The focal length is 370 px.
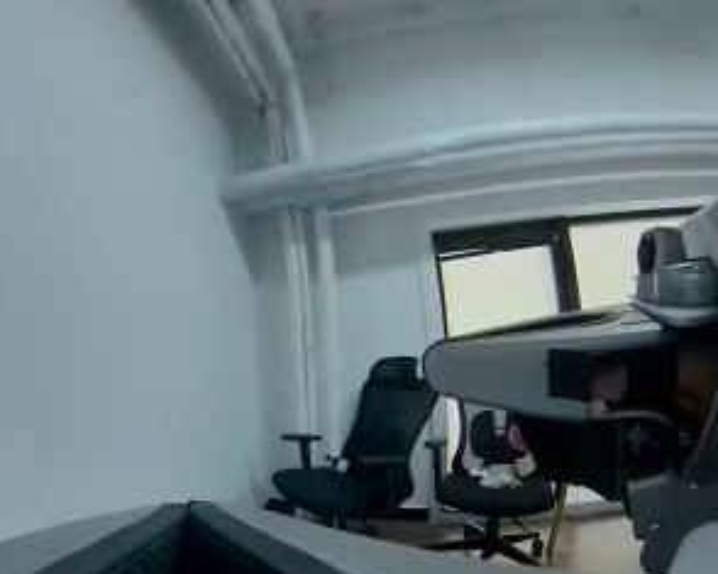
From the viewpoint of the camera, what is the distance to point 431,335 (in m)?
2.33

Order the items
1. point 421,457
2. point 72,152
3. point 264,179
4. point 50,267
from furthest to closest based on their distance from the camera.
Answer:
point 421,457 > point 264,179 > point 72,152 > point 50,267

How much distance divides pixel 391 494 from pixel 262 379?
1.06 meters

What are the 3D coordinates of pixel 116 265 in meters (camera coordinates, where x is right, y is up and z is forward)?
(-0.757, 0.085, 1.000)

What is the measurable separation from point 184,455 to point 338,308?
1.33 m

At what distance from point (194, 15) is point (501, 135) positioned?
1.95 meters

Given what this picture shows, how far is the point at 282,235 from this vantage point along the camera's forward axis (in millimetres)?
2420

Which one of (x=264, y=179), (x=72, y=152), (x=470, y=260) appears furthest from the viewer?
(x=470, y=260)

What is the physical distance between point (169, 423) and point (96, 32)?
155.9 cm

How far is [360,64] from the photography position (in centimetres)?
244.1

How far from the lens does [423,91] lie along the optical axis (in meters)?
2.39

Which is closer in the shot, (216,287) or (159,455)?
(159,455)

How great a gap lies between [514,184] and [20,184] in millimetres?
2509

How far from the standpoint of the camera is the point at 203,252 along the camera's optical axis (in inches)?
66.33

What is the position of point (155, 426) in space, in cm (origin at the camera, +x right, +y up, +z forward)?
(-68.0, -50.2, 110.0)

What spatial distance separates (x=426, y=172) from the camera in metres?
2.09

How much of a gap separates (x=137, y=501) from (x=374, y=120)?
7.873ft

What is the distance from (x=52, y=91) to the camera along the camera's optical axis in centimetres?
76.7

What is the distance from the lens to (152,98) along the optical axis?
1.37 m

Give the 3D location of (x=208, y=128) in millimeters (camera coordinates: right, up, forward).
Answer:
(-806, 961, 1973)

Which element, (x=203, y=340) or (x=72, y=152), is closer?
(x=72, y=152)

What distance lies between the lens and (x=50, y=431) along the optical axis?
0.64m

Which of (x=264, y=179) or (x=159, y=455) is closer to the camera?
(x=159, y=455)
